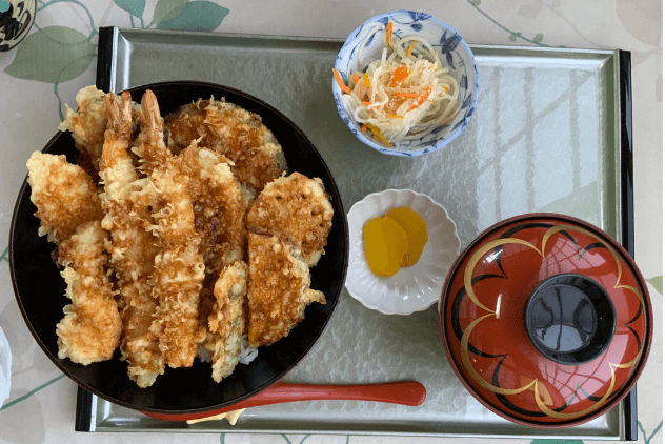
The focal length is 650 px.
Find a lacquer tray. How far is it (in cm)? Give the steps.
Pixel: (471, 179)
Endpoints: (80, 394), (627, 162)
Apparent size = √((627 − 80)² + (394 − 162)²) = 594 px
True size ≈ 40.6 cm
Distance from the camera = focal length × true size ÷ apparent size = 650 × 40.6 ÷ 594 = 44.4 cm
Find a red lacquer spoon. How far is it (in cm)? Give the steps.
Pixel: (319, 394)
Endpoints: (144, 412), (424, 387)
Apparent size = √((424 − 144)² + (412 − 387)²) = 281 px
True size ≈ 18.2 cm
Distance from the camera = focal length × true size ÷ apparent size = 650 × 18.2 ÷ 281 = 42.1 cm
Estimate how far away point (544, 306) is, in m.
0.315
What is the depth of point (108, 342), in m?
0.368
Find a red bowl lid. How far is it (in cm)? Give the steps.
Pixel: (546, 321)
Endpoints: (481, 235), (611, 405)
Apparent size = √((611 − 481)² + (405 − 235)²) = 214 px
True size ≈ 11.3 cm
Distance from the camera = focal length × true size ÷ apparent size = 650 × 11.3 ÷ 214 = 34.3 cm
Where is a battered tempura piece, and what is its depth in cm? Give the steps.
Pixel: (129, 244)
Endpoints: (111, 97), (146, 385)
Apparent size = √((146 − 111)² + (385 − 97)²) = 290 px
True size ≈ 16.6 cm
Distance from the camera = focal length × true size ÷ apparent size = 650 × 16.6 ÷ 290 = 37.2 cm
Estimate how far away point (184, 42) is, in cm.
44.2
